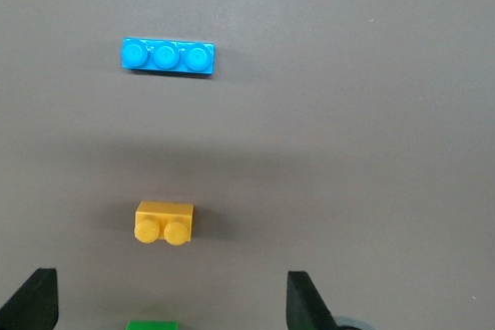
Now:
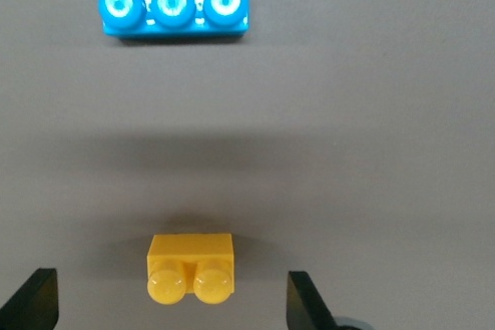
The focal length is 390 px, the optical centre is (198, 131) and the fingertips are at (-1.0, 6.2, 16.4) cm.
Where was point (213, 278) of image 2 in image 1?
[176, 228]
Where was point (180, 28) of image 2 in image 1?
[170, 69]
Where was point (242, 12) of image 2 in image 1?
[209, 64]
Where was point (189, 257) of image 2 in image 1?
[163, 215]
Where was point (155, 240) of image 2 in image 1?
[142, 203]
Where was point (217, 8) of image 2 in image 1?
[193, 60]
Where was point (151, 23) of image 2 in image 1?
[152, 65]
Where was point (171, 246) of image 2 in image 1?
[152, 208]
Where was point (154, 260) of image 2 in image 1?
[140, 214]
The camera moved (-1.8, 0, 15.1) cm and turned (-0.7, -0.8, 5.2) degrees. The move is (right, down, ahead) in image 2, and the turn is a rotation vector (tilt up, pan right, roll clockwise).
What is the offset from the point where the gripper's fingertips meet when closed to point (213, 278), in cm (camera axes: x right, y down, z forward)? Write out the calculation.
Match in image 1: (176, 228)
Lens distortion: small
With the camera's turn undone = (176, 228) rotated by (0.7, 0.8, -5.2) degrees = (190, 224)
Disparity in y = 224 - 278 = -54 px
Pixels from centre = 224 - 131 = 93 px
Depth = (focal length * move down - pixels from centre * move ahead) / disparity = (390 * 0 - 93 * 15.1) / (-54) = (0 - 1404.3) / (-54) = -1404.3 / (-54) = 26.0 cm
Right of the camera = (x - centre x) * depth / focal length = (213 - 198) * 26.0 / 390 = 1.0 cm
Down from the camera = (y - centre y) * depth / focal length = (278 - 131) * 26.0 / 390 = 9.8 cm
Offset = (right, down, depth) - fingertips = (1.0, 9.8, 26.0) - (-1.0, 6.2, 16.4) = (2.0, 3.6, 9.6) cm
Between the fingers? no
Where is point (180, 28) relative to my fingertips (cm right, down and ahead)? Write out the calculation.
Match in image 1: (170, 69)
Lens distortion: small
With the camera's turn undone = (170, 69) rotated by (0.7, 0.8, -5.2) degrees = (170, 67)
Disparity in y = 67 - 28 = 39 px
Pixels from centre = 67 - 131 = -64 px
Depth = (focal length * move down - pixels from centre * move ahead) / disparity = (390 * 0 - (-64) * 15.1) / 39 = (0 - (-966.4)) / 39 = 966.4 / 39 = 24.8 cm
Right of the camera = (x - centre x) * depth / focal length = (180 - 198) * 24.8 / 390 = -1.1 cm
Down from the camera = (y - centre y) * depth / focal length = (28 - 131) * 24.8 / 390 = -6.5 cm
Offset = (right, down, depth) - fingertips = (-1.1, -6.5, 24.8) - (-1.0, 6.2, 16.4) = (-0.1, -12.7, 8.4) cm
Between the fingers? no
